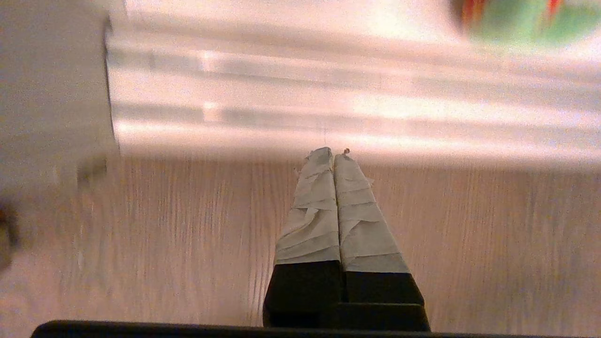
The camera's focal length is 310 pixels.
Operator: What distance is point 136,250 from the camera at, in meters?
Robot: 0.333 meters
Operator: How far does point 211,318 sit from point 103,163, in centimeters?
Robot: 21.6 centimeters
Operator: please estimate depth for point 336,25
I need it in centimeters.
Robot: 25.6 centimeters
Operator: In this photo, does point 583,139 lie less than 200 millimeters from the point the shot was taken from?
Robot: No
